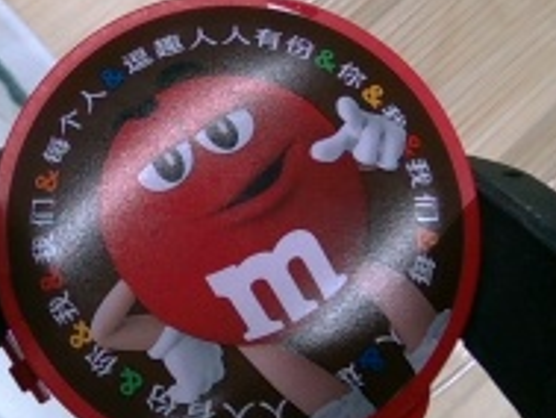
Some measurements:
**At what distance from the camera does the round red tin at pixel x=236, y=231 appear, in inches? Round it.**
I'd say 3 in.

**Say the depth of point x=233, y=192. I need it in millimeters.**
75 mm or so.

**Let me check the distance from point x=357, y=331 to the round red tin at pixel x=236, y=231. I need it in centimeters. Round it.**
Somewhere around 2 cm.

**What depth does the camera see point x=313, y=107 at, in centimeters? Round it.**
Roughly 8 cm.

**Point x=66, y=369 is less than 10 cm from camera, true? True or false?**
true

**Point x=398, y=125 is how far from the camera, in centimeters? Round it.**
8 cm, roughly.

